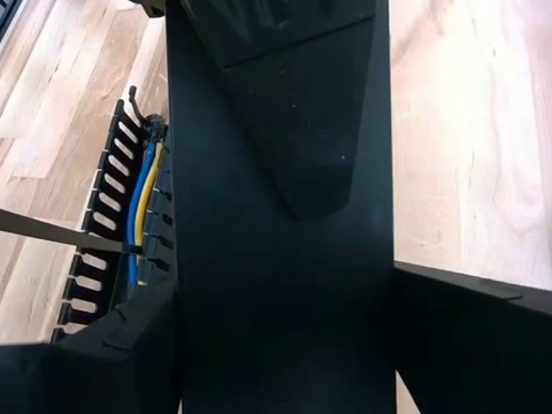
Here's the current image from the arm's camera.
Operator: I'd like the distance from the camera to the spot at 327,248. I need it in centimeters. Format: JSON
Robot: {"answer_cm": 8.7}
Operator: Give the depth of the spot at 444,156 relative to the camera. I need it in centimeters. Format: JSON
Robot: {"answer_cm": 25.0}
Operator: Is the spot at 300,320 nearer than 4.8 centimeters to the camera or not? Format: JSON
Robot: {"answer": false}
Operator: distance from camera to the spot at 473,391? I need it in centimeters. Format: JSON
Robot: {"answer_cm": 6.9}
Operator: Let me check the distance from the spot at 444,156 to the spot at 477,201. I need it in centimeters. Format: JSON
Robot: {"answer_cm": 3.5}
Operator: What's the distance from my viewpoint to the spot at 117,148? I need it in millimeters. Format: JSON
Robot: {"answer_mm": 258}
